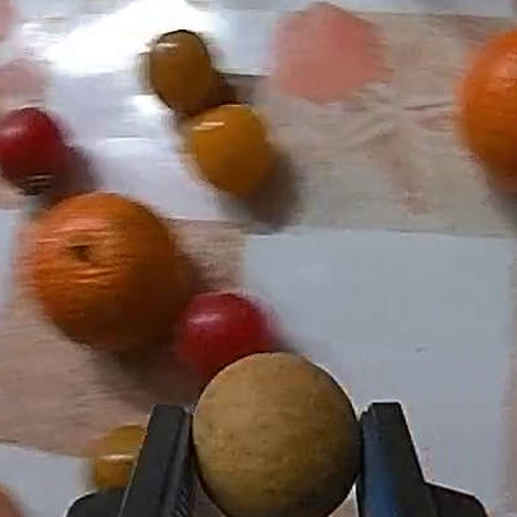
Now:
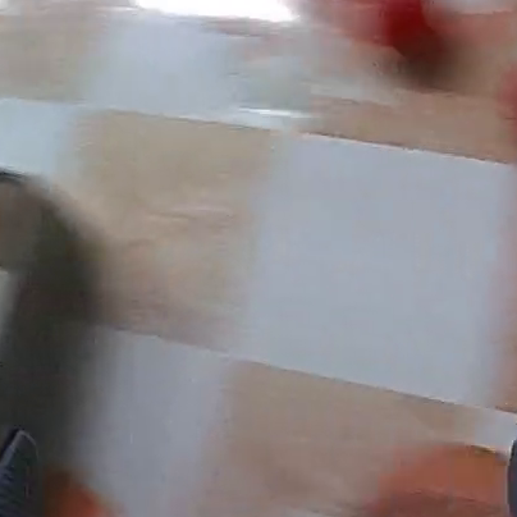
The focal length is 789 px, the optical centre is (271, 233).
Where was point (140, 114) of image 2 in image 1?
out of view
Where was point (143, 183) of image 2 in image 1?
out of view
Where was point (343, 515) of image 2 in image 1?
out of view
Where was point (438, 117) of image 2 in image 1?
out of view
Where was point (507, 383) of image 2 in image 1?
out of view
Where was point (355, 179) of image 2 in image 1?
out of view
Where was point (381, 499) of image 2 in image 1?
out of view
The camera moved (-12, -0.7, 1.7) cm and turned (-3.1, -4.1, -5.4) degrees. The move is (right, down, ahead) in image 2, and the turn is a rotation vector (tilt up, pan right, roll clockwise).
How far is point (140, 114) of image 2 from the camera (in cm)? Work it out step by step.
In image 1: out of view, so can't triangulate
Estimated depth ≈ 23.0 cm
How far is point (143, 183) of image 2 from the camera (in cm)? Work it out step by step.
In image 1: out of view, so can't triangulate
Estimated depth ≈ 22.3 cm
